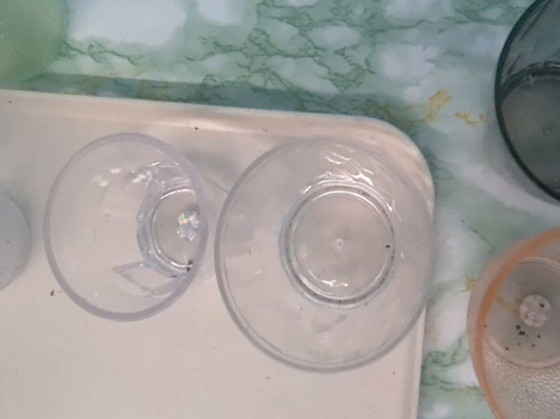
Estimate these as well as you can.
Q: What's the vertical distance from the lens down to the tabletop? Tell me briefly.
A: The lens's height over the tabletop is 26.5 centimetres.
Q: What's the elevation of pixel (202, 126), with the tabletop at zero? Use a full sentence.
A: Relative to the tabletop, the height of pixel (202, 126) is 0.0 centimetres.
